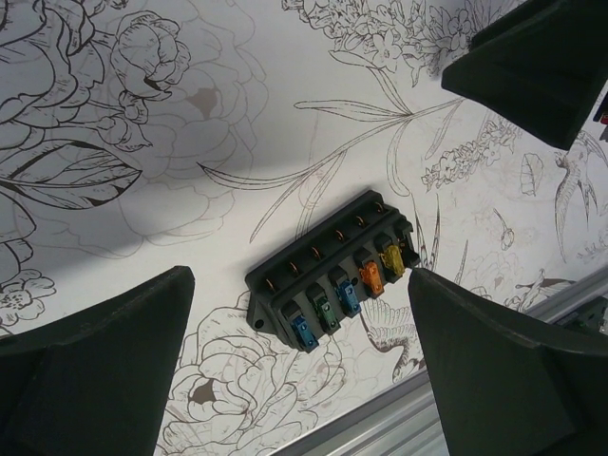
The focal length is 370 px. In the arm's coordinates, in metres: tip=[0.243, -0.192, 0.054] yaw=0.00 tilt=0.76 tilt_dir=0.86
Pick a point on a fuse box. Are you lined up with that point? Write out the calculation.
Fuse box: pixel (313, 285)
Where the gripper would land, going straight down: (241, 238)
Error right in the image: about 0.026 m
Error up in the image: about -0.022 m
Image right, in the arm's axes = (cos(yaw), sin(yaw)) = (cos(0.00), sin(0.00)) = (1.000, 0.000)
Image up, in the arm's axes = (-sin(yaw), cos(yaw)) = (0.000, 1.000)
Move = error right * image right + error up * image up = 0.026 * (1.000, 0.000) + (-0.022) * (0.000, 1.000) = (0.026, -0.022) m
New position = tip + move = (0.243, -0.192) + (0.026, -0.022) = (0.269, -0.214) m
Distance to move = sqrt(0.026^2 + (-0.022)^2) = 0.034 m
Lined up (within 0.02 m)? 0.034 >= 0.02, so no
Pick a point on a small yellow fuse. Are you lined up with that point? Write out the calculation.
Small yellow fuse: pixel (391, 258)
Where the gripper would land, going straight down: (241, 238)
Error right in the image: about 0.071 m
Error up in the image: about -0.015 m
Image right, in the arm's axes = (cos(yaw), sin(yaw)) = (cos(0.00), sin(0.00)) = (1.000, 0.000)
Image up, in the arm's axes = (-sin(yaw), cos(yaw)) = (0.000, 1.000)
Move = error right * image right + error up * image up = 0.071 * (1.000, 0.000) + (-0.015) * (0.000, 1.000) = (0.071, -0.015) m
New position = tip + move = (0.243, -0.192) + (0.071, -0.015) = (0.314, -0.207) m
Distance to move = sqrt(0.071^2 + (-0.015)^2) = 0.073 m
Lined up (within 0.02 m)? 0.073 >= 0.02, so no
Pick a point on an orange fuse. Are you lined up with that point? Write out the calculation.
Orange fuse: pixel (370, 275)
Where the gripper would land, going straight down: (241, 238)
Error right in the image: about 0.056 m
Error up in the image: about -0.021 m
Image right, in the arm's axes = (cos(yaw), sin(yaw)) = (cos(0.00), sin(0.00)) = (1.000, 0.000)
Image up, in the arm's axes = (-sin(yaw), cos(yaw)) = (0.000, 1.000)
Move = error right * image right + error up * image up = 0.056 * (1.000, 0.000) + (-0.021) * (0.000, 1.000) = (0.056, -0.021) m
New position = tip + move = (0.243, -0.192) + (0.056, -0.021) = (0.299, -0.213) m
Distance to move = sqrt(0.056^2 + (-0.021)^2) = 0.060 m
Lined up (within 0.02 m)? 0.060 >= 0.02, so no
